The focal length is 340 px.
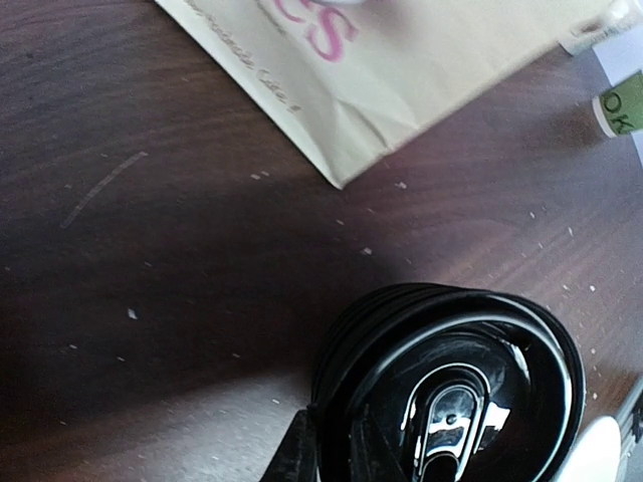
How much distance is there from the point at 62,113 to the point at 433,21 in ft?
0.578

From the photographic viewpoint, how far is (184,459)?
0.130 metres

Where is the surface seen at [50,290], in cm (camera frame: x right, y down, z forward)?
(-13.0, 1.8, 11.8)

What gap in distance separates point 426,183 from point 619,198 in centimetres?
35.4

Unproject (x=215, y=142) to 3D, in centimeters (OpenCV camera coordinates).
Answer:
(-5.8, -5.5, 15.8)

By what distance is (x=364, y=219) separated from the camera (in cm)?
18.2

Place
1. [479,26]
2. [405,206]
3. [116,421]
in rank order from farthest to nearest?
[405,206], [116,421], [479,26]

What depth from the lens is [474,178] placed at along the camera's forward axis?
0.220 metres

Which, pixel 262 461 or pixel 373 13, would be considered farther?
pixel 262 461

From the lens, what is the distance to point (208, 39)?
0.151 metres

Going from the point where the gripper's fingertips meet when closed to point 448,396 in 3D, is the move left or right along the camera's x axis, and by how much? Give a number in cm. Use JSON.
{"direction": "right", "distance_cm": 3.8}

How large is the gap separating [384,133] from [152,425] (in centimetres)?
16.4

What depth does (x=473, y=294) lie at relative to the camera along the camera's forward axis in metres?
0.089

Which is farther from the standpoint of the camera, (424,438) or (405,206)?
(405,206)

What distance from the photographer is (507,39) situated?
6.8cm

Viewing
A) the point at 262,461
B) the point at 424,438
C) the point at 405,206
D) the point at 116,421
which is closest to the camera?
the point at 424,438

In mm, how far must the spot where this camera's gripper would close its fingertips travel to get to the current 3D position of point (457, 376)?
44

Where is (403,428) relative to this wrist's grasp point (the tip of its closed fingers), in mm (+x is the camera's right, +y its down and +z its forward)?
(23, 7, 6)

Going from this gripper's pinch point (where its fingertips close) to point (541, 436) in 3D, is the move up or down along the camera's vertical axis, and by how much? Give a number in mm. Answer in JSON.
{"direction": "down", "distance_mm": 17}

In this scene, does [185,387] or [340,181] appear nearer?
[185,387]

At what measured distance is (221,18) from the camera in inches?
5.22

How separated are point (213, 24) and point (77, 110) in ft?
0.275

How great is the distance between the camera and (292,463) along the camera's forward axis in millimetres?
64

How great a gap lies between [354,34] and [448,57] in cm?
3.5

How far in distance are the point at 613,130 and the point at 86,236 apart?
0.568 meters

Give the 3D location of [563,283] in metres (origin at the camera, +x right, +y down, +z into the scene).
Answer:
(0.204, 0.029, 0.248)

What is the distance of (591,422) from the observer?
0.834 ft
